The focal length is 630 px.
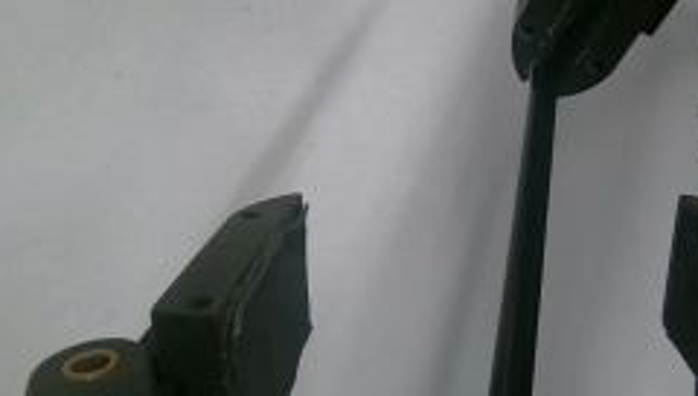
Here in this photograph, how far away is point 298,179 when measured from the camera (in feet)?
0.610

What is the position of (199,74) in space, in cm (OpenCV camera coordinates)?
(-4.2, -3.5, 19.1)

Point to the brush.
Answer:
(522, 321)

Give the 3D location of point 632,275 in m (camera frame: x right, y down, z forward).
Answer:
(0.102, 0.027, 0.215)

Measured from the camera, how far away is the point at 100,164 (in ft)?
0.552

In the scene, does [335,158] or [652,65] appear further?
[652,65]

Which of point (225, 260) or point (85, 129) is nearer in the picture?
point (225, 260)

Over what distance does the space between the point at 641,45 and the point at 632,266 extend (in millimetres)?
120

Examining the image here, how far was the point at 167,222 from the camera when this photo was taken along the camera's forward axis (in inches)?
6.56

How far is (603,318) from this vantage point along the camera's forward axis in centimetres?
20.1

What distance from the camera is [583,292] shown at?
203mm

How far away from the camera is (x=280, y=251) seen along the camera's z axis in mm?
89

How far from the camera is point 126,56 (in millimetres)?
186

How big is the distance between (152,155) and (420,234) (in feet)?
0.256

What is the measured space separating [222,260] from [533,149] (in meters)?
0.059

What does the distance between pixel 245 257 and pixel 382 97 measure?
13.7 cm

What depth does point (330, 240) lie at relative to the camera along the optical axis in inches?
7.10

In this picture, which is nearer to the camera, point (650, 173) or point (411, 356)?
point (411, 356)
